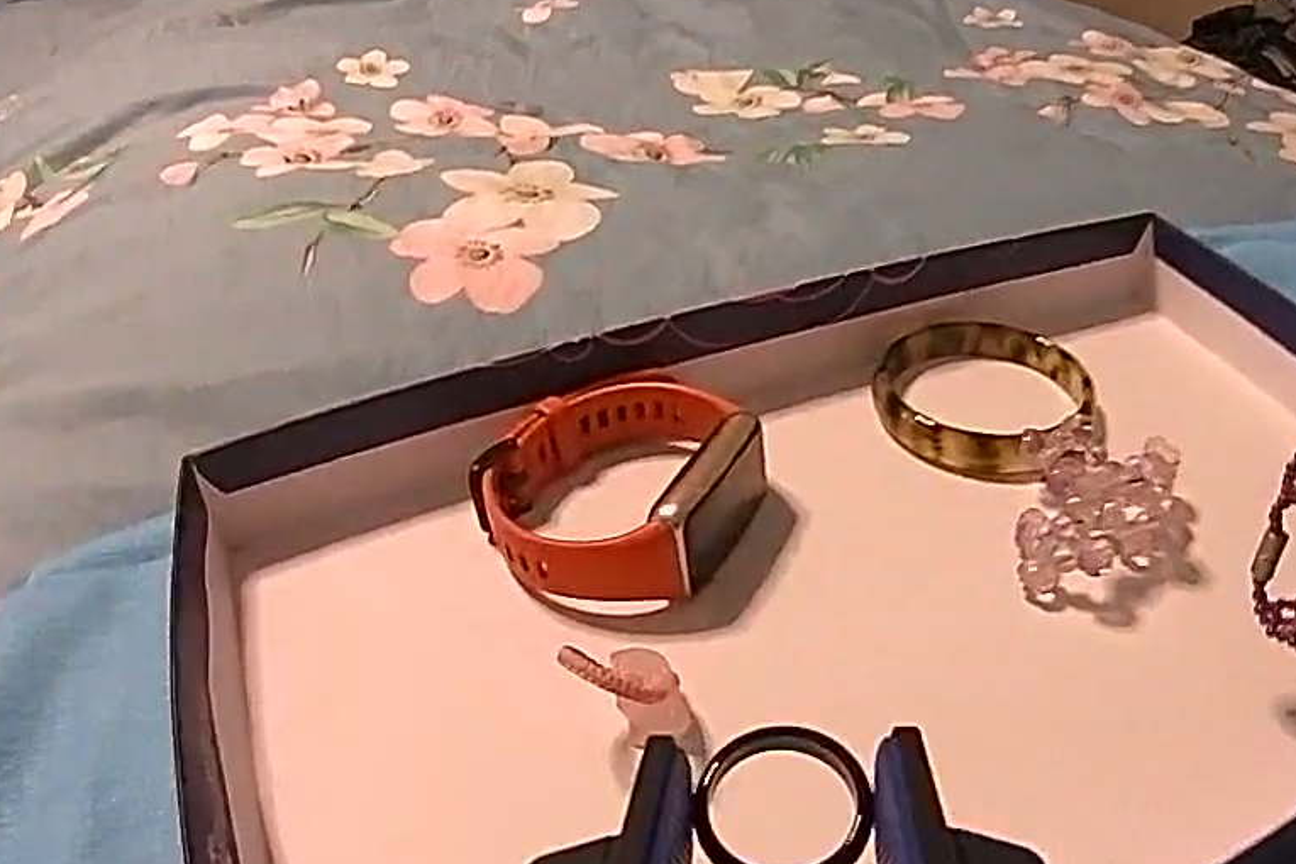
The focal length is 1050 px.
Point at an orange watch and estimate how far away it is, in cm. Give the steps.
Pixel: (703, 510)
Edges: (470, 493), (766, 485)
Size in pixels = sqrt((766 - 470)**2 + (493 - 485)**2) = 296 px
Actual size ~ 6.8 cm
Distance from the camera = focal length * actual size / size in pixels = 1050 * 6.8 / 296 = 24.1 cm
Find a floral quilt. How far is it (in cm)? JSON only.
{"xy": [459, 97], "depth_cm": 72.4}
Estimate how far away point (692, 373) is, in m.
0.273
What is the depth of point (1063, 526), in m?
0.238
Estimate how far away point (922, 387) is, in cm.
29.4
